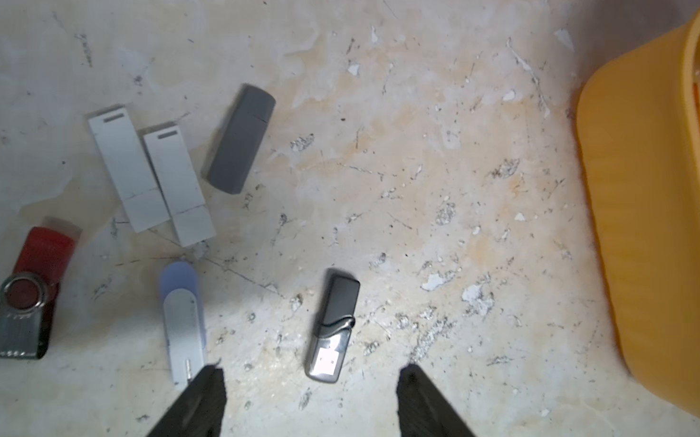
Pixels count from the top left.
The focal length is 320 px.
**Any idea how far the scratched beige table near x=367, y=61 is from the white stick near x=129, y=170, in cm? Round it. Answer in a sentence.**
The white stick near x=129, y=170 lies at a distance from the scratched beige table near x=367, y=61 of about 14 centimetres.

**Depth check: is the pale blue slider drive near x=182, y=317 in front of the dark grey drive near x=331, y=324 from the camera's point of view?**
Yes.

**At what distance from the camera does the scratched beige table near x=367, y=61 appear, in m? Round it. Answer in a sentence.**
In this image, the depth of the scratched beige table near x=367, y=61 is roughly 0.19 metres.

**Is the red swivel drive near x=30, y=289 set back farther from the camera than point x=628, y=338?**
No.

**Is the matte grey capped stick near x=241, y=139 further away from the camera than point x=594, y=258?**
No.

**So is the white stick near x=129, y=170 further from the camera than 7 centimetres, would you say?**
Yes.

